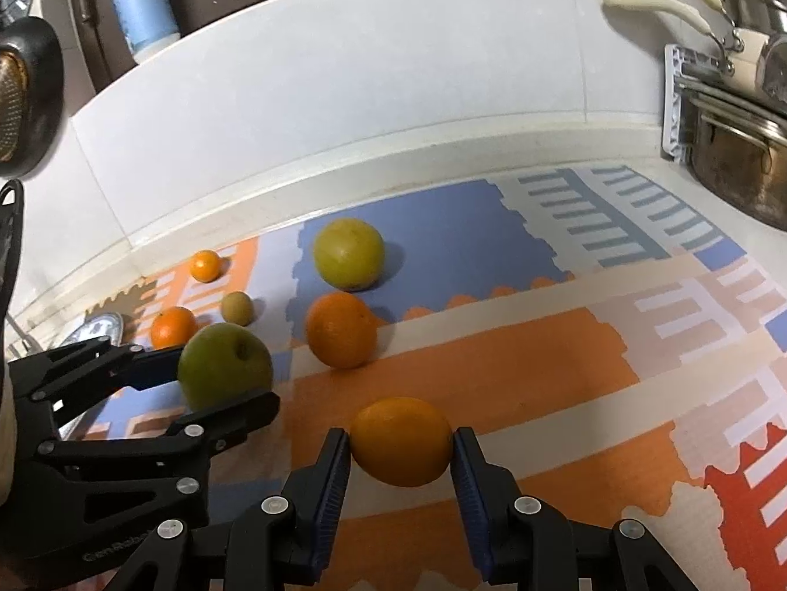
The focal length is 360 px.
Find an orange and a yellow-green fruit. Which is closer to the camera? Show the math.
Orange: pixel (399, 438), depth ≈ 10.4 cm
Yellow-green fruit: pixel (347, 248), depth ≈ 21.8 cm
Compare the depths: 10.4 < 21.8
Answer: orange
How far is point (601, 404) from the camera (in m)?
0.149
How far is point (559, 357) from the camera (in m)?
0.173
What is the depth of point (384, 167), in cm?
34.2
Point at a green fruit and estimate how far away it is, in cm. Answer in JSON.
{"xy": [224, 361], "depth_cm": 14.6}
